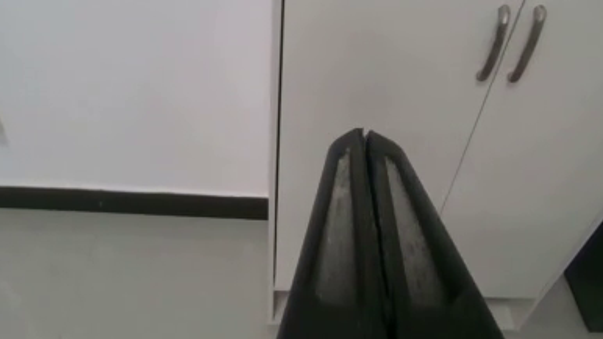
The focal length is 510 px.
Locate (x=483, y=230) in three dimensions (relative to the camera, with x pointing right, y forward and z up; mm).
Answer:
(316, 876, -106)

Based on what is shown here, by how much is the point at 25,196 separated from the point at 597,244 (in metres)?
1.335

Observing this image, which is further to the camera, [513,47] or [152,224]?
[152,224]

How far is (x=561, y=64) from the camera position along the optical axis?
24.60 inches

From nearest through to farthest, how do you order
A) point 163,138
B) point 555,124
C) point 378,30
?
point 378,30 → point 555,124 → point 163,138

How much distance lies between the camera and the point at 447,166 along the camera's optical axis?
755 millimetres

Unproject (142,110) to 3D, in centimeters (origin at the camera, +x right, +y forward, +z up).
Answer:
(-32.6, 106.5, 12.2)

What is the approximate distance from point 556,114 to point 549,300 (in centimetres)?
70.2

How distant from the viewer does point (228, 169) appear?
3.907ft

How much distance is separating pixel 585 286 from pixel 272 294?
73.8cm

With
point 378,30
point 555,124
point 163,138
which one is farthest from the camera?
point 163,138

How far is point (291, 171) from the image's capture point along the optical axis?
74.5cm

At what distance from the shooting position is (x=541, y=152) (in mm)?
737

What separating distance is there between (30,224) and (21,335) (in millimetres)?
285

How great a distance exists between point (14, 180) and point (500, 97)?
1.092 metres

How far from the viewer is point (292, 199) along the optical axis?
0.794 meters

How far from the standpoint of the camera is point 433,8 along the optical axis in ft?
1.857

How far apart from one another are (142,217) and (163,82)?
41.5cm

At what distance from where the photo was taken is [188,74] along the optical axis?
3.279ft

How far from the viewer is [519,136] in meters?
0.713

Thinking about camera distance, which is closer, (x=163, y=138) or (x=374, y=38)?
(x=374, y=38)

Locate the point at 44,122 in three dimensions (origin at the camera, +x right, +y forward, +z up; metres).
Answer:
(-0.539, 1.092, 0.098)

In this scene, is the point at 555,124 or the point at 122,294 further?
the point at 122,294
